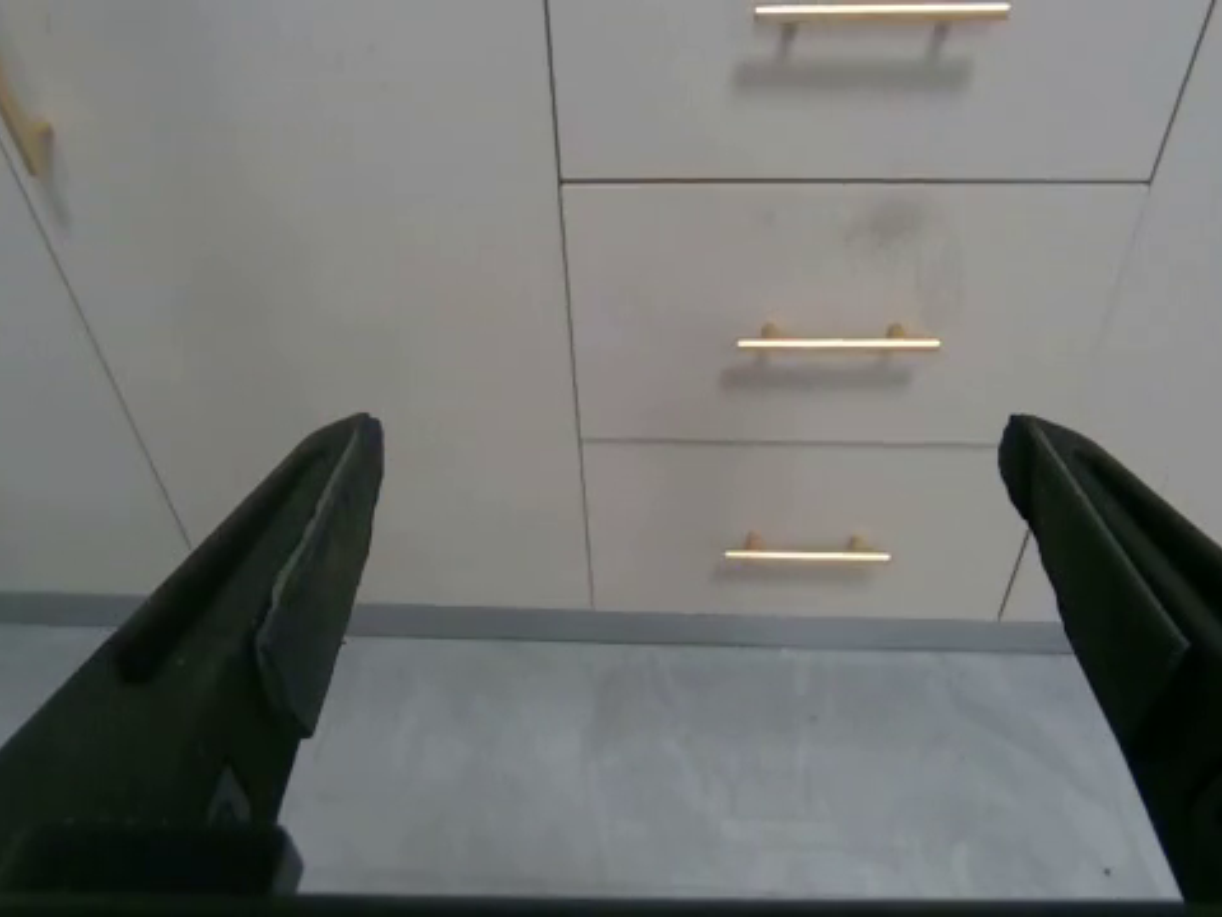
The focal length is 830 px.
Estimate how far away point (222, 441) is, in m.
0.761
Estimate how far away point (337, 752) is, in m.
0.844
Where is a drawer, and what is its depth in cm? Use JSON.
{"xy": [703, 92], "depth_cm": 54.8}
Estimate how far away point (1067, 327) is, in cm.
64.8
